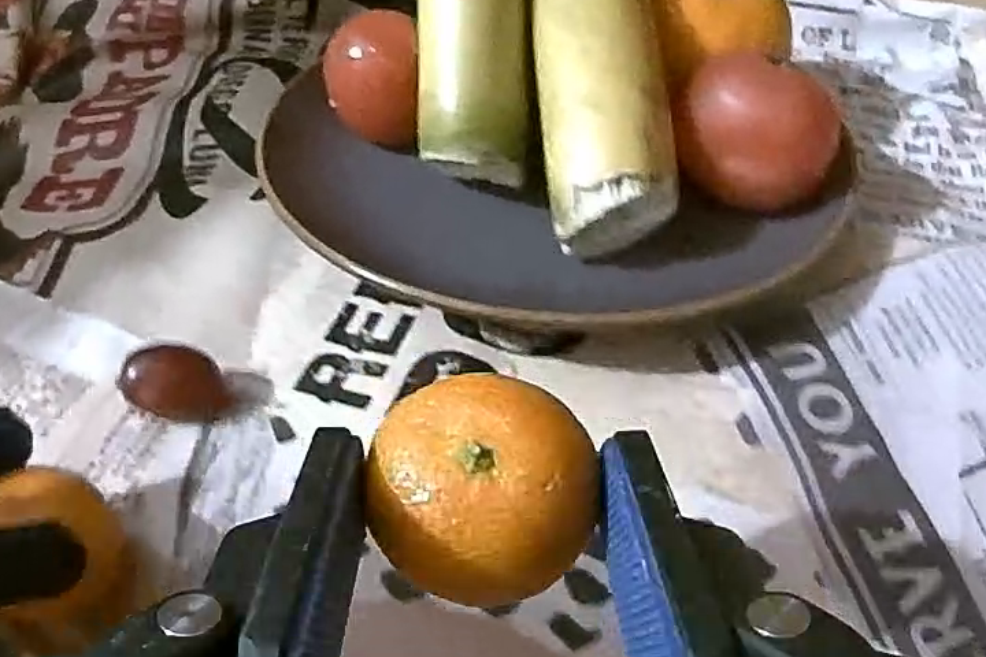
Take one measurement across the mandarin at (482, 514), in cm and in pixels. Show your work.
True size: about 3.3 cm
Edge pixels: (482, 372), (482, 608)
Size in pixels = 608 - 372 = 236 px
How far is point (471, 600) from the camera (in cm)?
11.1
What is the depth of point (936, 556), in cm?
17.0
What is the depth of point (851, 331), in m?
0.223
